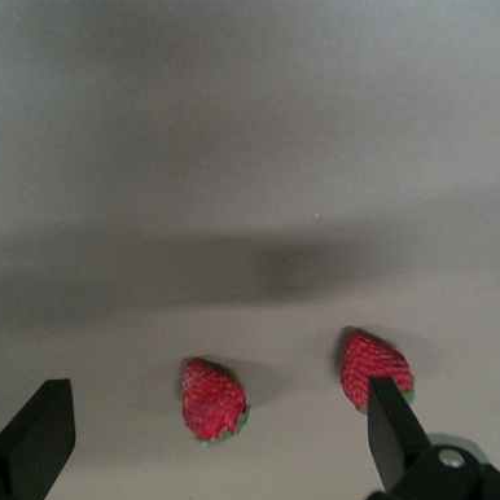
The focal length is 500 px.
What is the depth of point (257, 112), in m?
0.191
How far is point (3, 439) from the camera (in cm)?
11.5
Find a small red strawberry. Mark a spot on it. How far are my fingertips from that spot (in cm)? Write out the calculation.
Where the fingertips would meet: pixel (221, 387), depth ≈ 16.4 cm
Small red strawberry: pixel (215, 407), depth ≈ 22.2 cm
Ahead = object depth - fingertip depth = 22.2 - 16.4 = 5.8 cm
Right of the fingertips ≈ -0.6 cm
Down from the fingertips ≈ 3.0 cm
Straight-line distance = sqrt(ahead^2 + right^2 + down^2) = sqrt(5.8^2 + (-0.6)^2 + 3.0^2) = 6.6 cm
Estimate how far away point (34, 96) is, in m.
0.189
